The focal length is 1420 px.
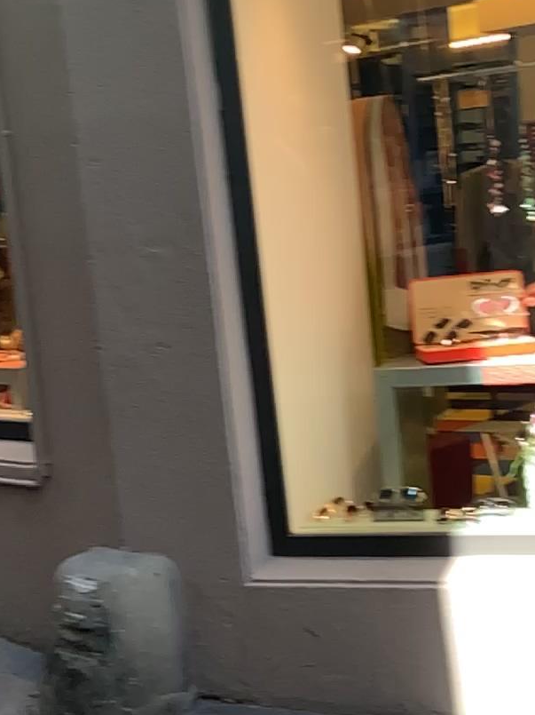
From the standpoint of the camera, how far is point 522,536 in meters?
3.84

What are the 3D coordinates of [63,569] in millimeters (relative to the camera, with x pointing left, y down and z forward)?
(582, 602, 4089)

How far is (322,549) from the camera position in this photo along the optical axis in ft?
13.3

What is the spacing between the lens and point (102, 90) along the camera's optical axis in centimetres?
396

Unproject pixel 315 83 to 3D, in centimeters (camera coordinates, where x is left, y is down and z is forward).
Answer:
(-16, -88, 451)

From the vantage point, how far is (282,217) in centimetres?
431

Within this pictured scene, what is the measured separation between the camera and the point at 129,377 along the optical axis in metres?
4.08

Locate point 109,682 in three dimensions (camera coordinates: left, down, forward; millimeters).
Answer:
(437, 899, 3988)

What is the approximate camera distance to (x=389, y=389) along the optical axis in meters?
4.72

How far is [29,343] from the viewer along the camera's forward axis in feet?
14.3

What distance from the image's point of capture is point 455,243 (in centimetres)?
481

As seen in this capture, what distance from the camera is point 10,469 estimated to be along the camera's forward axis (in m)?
4.54
